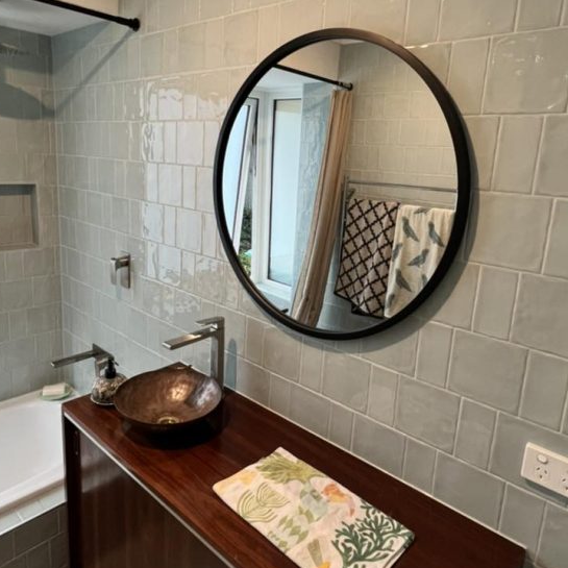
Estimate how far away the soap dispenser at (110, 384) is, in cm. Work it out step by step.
Endpoints: (112, 357), (101, 405)
Physical size ≈ 15.9 cm
Size in the image = √((112 − 101)² + (405 − 357)²) = 49 px
Focal length ≈ 450 px
Distance = focal length × physical size / size in the image = 450 × 15.9 / 49 = 146.0 cm
